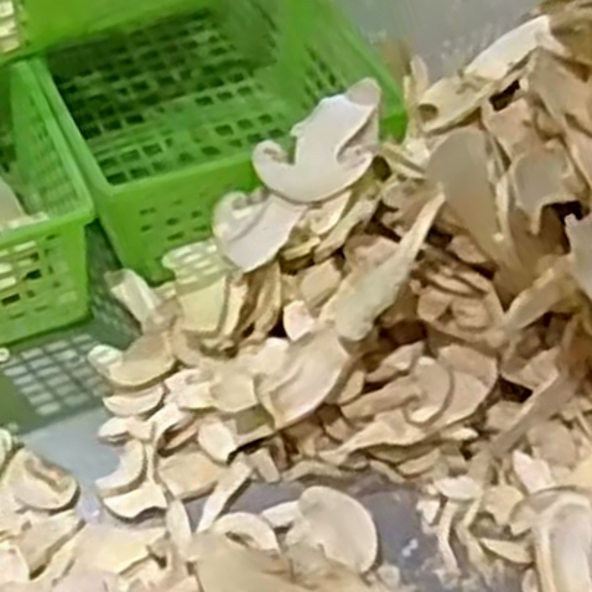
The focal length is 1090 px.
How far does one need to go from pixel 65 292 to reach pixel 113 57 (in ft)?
0.970

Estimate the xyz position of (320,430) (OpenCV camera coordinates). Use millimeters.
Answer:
(14, 80, 650)

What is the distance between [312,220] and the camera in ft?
2.244

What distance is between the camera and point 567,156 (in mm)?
579

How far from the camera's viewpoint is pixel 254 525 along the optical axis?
600 mm

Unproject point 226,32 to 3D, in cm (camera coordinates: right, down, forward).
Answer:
(-6.1, -22.5, 95.1)

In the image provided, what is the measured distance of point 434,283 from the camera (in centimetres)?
64.9

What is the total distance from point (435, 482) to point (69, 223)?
10.54 inches

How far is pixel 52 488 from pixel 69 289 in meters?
0.145

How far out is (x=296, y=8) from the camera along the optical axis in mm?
839

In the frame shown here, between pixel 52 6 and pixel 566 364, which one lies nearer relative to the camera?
pixel 566 364

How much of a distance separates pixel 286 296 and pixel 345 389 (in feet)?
0.258

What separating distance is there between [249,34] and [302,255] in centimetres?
33.2

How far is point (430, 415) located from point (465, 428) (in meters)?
0.021

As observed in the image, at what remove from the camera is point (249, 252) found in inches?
26.52

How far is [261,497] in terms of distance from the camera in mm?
640

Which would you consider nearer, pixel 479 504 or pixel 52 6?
pixel 479 504

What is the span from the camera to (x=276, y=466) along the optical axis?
0.645 m

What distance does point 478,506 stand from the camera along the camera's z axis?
0.623 metres

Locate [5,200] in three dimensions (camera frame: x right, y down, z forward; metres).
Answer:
(-0.209, -0.069, 0.779)
